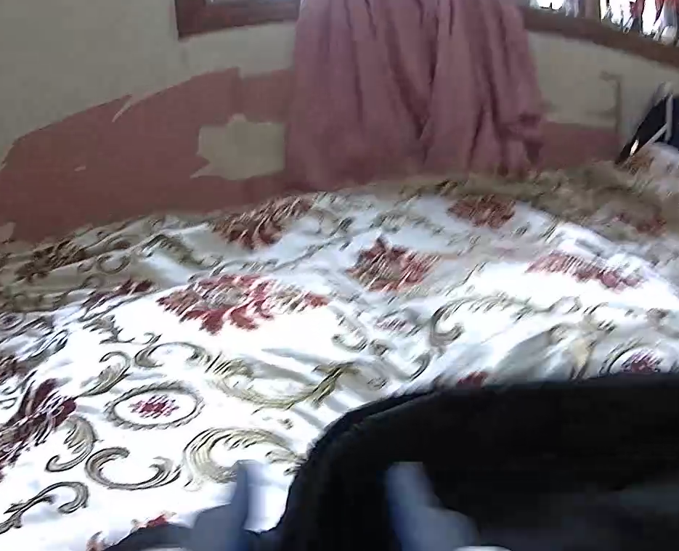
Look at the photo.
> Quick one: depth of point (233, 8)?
Depth: 96.0 centimeters.
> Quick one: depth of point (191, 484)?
Depth: 26.1 centimeters.
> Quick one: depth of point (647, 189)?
Depth: 93.7 centimeters.
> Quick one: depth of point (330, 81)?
Depth: 101.6 centimeters.
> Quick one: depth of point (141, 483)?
Depth: 25.6 centimeters.
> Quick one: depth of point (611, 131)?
Depth: 117.3 centimeters.
